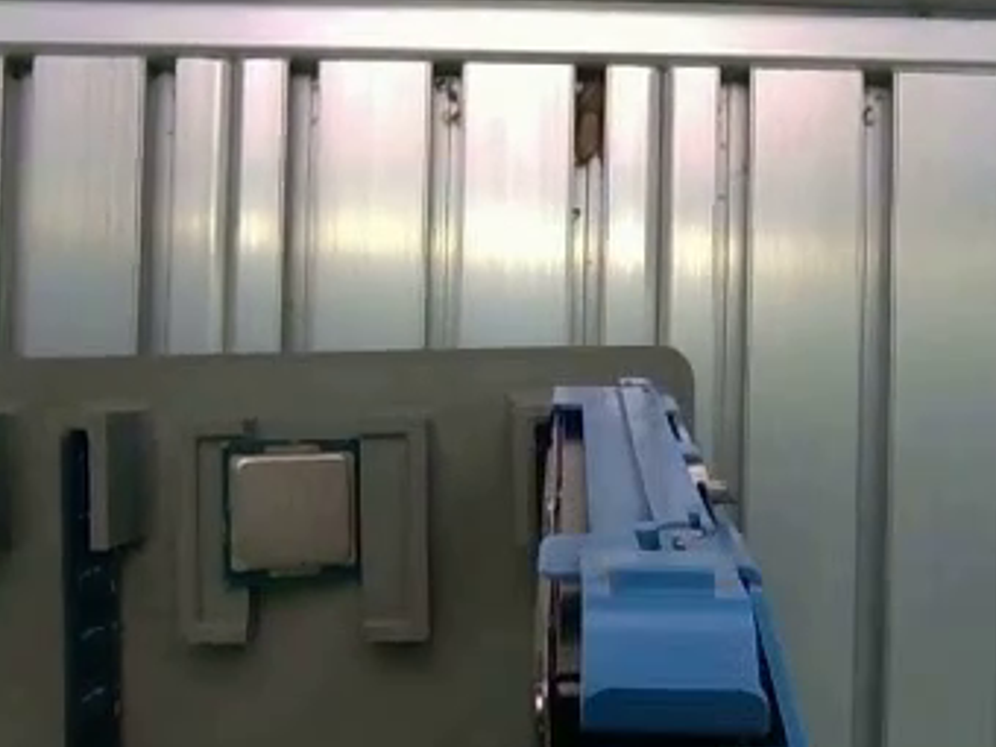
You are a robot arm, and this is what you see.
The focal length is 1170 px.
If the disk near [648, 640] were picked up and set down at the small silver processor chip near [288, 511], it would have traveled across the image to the left.
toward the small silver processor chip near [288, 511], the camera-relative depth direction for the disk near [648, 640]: farther
